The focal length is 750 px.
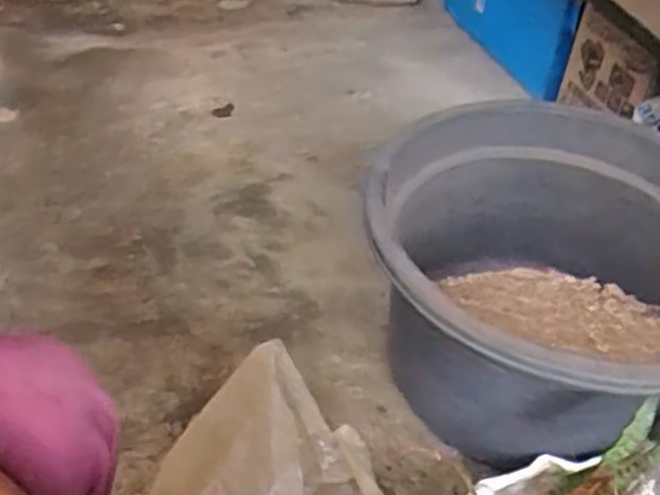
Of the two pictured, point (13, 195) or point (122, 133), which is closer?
point (13, 195)

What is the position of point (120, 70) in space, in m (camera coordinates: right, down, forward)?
(-0.425, -0.360, 1.543)

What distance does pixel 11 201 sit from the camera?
4.026 feet

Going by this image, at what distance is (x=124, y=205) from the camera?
1.269 meters

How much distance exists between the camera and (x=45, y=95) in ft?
4.780

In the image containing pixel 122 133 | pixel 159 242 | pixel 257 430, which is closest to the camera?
pixel 257 430

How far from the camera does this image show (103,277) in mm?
1140

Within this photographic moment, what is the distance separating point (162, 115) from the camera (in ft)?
4.791

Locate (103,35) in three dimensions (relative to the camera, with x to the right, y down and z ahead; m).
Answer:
(-0.488, -0.458, 1.640)

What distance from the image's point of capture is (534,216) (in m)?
1.082

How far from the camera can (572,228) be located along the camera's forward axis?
3.562 ft

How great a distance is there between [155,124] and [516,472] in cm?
93.8

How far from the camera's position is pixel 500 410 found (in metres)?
0.834

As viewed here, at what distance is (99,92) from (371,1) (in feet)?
2.423

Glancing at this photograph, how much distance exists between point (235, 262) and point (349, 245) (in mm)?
185

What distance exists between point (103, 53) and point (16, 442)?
1.336 meters

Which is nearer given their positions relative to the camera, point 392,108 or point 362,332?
point 362,332

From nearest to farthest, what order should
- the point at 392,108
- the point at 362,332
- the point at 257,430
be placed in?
the point at 257,430, the point at 362,332, the point at 392,108

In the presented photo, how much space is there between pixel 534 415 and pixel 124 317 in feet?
1.935

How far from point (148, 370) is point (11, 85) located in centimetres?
73.6

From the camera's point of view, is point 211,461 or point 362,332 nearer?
point 211,461

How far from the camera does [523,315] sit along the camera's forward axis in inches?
40.78

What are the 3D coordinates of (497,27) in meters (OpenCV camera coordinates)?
(0.378, -0.498, 1.680)
